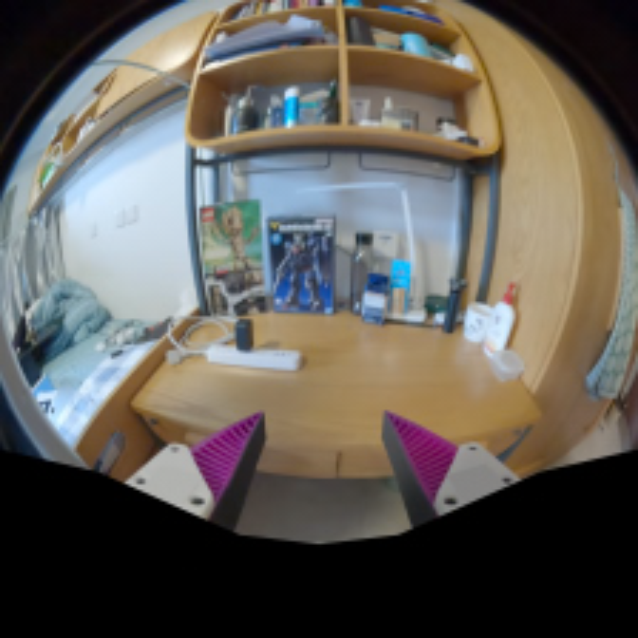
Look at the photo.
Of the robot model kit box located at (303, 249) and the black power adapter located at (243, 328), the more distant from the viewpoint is the robot model kit box.
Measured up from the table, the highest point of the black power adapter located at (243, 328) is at 9 centimetres.
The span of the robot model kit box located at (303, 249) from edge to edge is 18 centimetres.
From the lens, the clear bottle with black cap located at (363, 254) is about 70 centimetres away.
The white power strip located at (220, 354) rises 3 centimetres from the table.
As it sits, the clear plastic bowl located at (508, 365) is 4 centimetres tall.
